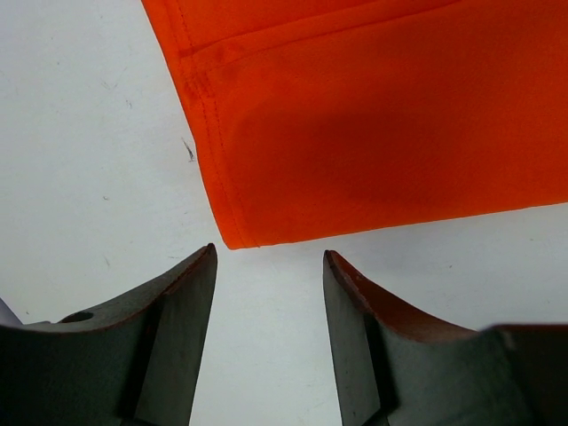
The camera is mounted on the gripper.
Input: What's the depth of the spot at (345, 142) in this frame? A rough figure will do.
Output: 171 mm
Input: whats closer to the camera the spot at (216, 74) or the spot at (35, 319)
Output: the spot at (216, 74)
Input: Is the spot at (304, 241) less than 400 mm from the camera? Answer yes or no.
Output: yes
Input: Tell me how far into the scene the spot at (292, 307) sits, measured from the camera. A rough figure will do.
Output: 235 mm
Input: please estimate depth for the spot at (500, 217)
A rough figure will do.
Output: 181 mm
